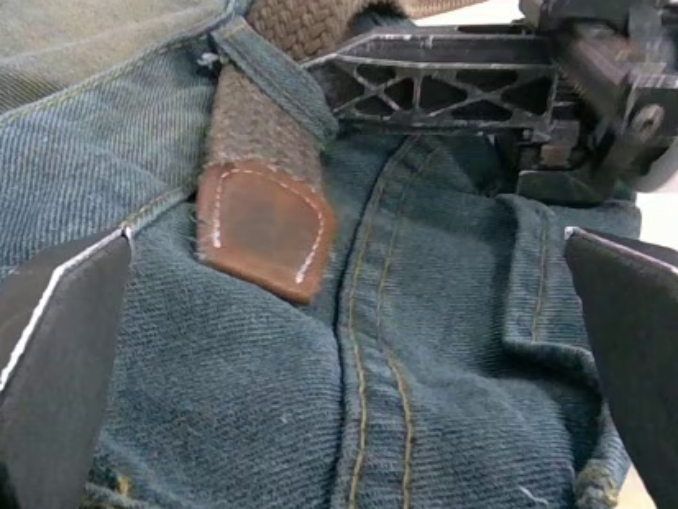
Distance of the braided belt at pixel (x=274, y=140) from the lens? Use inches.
The braided belt at pixel (x=274, y=140) sits about 6.4 in away.
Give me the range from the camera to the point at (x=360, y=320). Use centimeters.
That's 14.2 cm.
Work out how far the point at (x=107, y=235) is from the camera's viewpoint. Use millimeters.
About 89 mm.
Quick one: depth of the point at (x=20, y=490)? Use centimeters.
6.2 cm from the camera.
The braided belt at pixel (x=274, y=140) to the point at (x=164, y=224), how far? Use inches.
They're about 1.6 in apart.
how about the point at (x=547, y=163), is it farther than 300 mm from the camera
no
